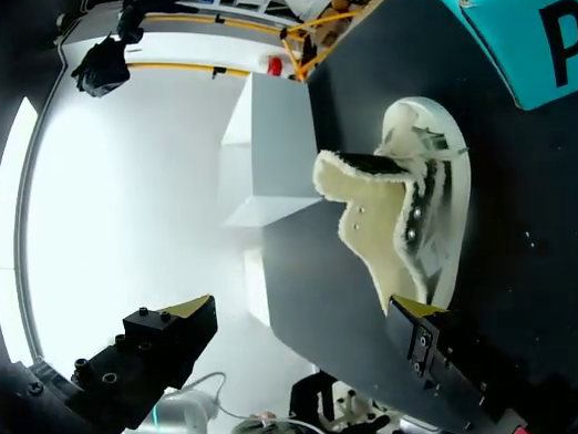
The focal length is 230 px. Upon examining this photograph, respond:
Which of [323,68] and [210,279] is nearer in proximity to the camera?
[323,68]

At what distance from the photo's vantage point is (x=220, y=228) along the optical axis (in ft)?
5.146

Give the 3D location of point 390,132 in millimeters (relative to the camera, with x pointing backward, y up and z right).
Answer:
(-217, 89, 105)

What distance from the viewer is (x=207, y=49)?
5.413 feet

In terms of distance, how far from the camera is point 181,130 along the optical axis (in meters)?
1.548

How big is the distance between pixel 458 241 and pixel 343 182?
5.30 inches

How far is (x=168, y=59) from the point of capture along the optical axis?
5.260ft

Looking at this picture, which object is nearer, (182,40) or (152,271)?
(152,271)

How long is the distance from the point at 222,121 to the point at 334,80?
4.947 feet

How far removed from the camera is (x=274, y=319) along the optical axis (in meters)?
0.733

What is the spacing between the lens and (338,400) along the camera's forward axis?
4.988 ft

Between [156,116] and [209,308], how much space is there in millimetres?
1876

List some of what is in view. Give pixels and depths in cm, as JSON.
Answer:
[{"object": "shoe", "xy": [413, 210], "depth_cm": 16.9}, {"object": "white box", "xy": [270, 144], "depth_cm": 42.9}]

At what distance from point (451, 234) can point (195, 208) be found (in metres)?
1.557

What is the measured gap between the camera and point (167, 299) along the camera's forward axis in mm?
1339

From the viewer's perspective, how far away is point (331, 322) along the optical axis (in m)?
0.427

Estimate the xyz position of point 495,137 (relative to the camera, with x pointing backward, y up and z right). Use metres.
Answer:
(-0.154, 0.080, 0.202)

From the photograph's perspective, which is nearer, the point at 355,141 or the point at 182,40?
the point at 355,141
